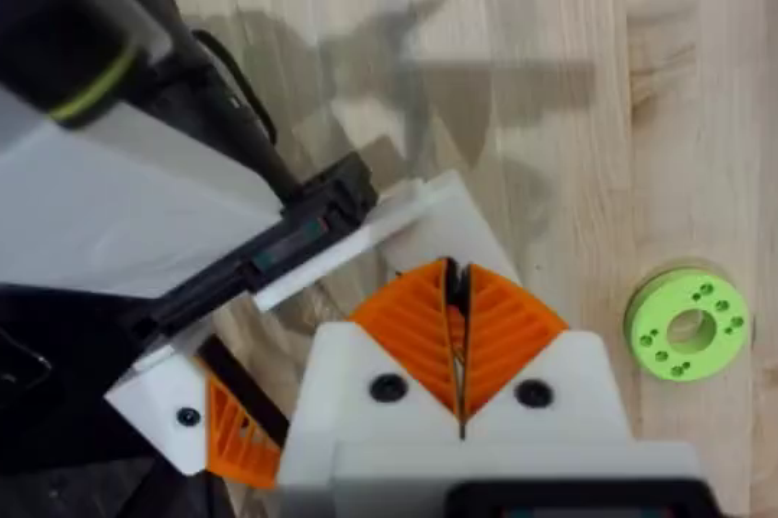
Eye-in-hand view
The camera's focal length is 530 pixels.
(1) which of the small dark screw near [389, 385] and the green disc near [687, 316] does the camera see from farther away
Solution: green disc
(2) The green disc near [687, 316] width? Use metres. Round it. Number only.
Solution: 0.09
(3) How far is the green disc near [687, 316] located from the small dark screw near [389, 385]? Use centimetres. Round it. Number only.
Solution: 35
